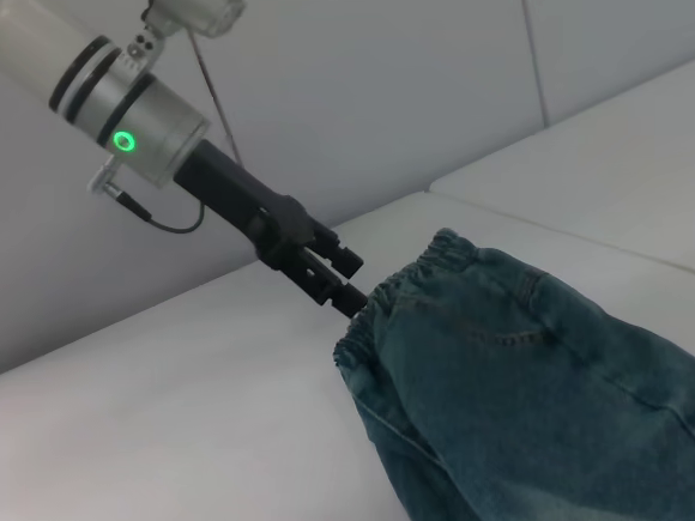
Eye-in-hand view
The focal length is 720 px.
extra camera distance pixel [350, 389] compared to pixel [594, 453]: 4.9 in
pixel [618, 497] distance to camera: 13.8 in
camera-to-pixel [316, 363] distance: 22.7 in
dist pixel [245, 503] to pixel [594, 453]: 8.2 in
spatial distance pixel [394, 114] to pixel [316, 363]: 15.5 in
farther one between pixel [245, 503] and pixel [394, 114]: Pixel [394, 114]
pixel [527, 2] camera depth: 34.8 in
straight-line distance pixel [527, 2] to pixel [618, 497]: 27.1 in
